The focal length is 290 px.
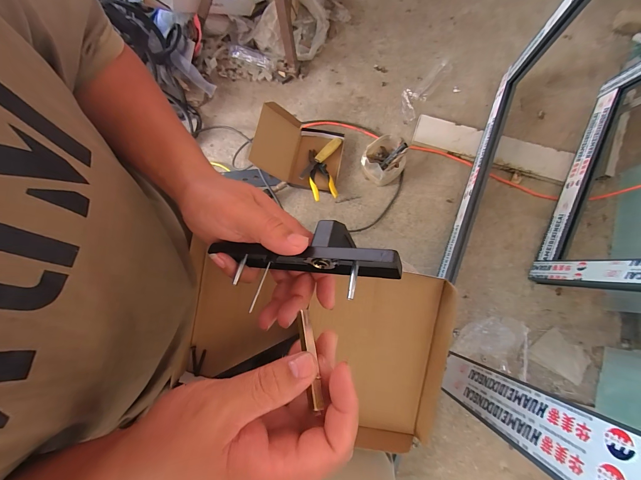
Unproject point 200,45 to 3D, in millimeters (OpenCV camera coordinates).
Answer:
(-388, -629, 931)

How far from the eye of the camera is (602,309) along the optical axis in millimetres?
821

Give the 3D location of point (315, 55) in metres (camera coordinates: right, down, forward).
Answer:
(-0.017, -0.653, 1.018)

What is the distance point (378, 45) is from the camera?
1.04 m

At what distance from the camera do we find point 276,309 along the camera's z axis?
262 mm

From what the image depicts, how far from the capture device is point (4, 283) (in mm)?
180

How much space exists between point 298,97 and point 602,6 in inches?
44.99

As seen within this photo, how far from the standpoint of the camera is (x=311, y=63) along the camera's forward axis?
1.02 meters

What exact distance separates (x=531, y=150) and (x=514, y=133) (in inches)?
3.66

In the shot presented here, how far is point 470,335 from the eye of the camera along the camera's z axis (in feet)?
2.64

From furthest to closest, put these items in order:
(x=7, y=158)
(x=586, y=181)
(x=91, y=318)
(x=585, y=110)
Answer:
(x=585, y=110) > (x=586, y=181) > (x=91, y=318) > (x=7, y=158)

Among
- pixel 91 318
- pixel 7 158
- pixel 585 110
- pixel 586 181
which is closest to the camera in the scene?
pixel 7 158

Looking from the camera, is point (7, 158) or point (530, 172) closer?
point (7, 158)

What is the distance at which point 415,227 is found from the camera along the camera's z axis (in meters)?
0.89

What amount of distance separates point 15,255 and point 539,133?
123.8cm

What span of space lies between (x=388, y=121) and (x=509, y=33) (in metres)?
0.59

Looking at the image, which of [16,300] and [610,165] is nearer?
[16,300]

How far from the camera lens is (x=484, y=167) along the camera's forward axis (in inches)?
33.31

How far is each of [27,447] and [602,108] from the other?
139.8 centimetres

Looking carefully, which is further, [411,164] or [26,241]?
[411,164]

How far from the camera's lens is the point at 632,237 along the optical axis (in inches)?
34.77

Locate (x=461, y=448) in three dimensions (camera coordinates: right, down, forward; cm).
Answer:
(37.0, 54.9, 76.0)

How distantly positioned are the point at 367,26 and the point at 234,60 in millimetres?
497
